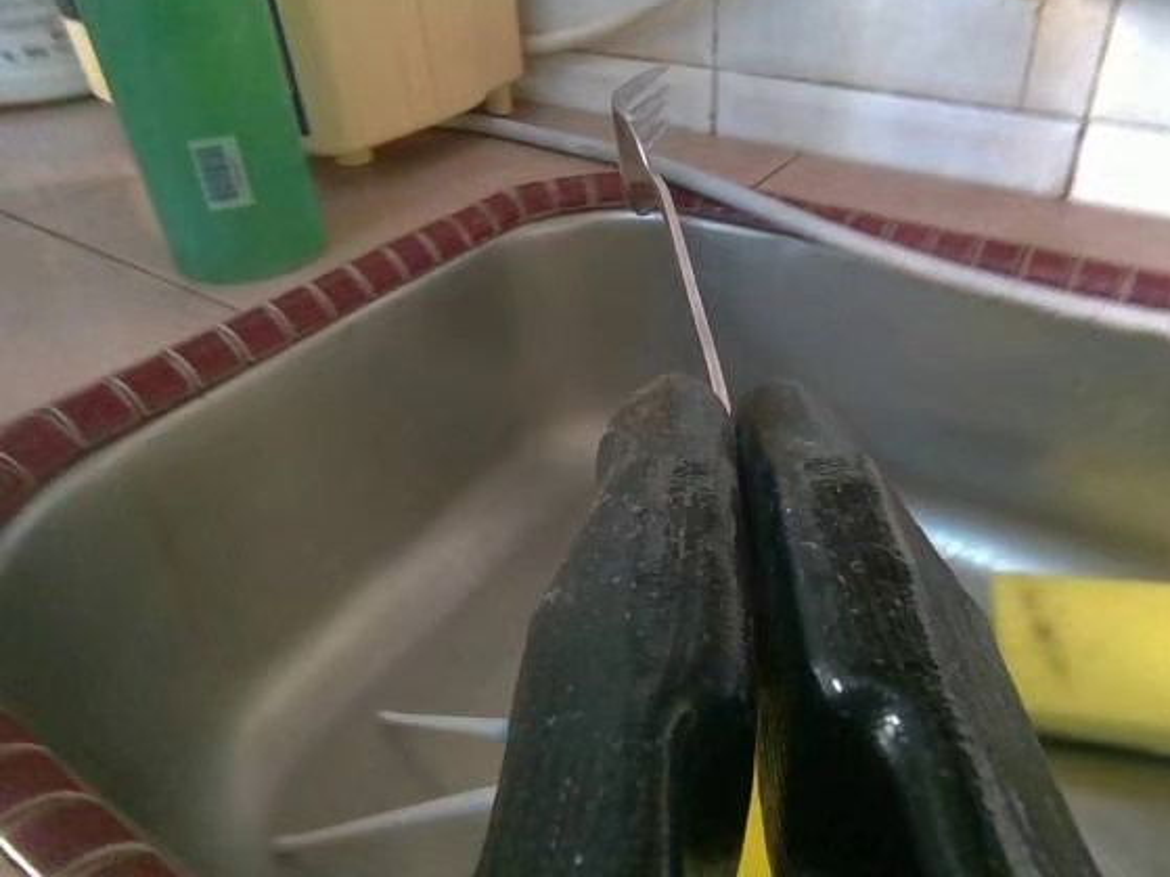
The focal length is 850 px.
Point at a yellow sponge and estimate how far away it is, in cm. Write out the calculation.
Location: (1141, 666)
Opposite edges: (1132, 747), (1143, 582)
Size in the image = sqrt((1143 - 1132)**2 + (747 - 582)**2) = 165 px
True size ~ 6.7 cm
Distance = focal length * true size / size in the image = 850 * 6.7 / 165 = 34.5 cm
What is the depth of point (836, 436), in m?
0.080
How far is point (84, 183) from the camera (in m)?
0.430
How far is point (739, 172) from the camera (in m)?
0.431
